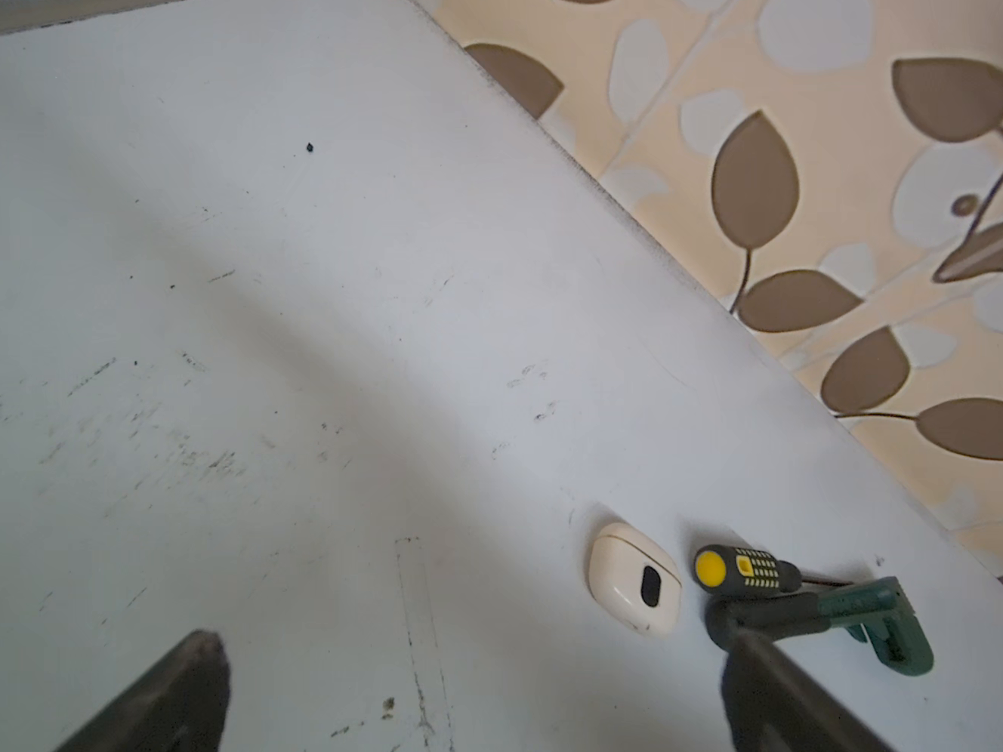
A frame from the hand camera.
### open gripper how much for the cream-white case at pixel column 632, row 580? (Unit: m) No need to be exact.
0.06 m

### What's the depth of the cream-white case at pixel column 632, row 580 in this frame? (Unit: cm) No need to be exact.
25 cm

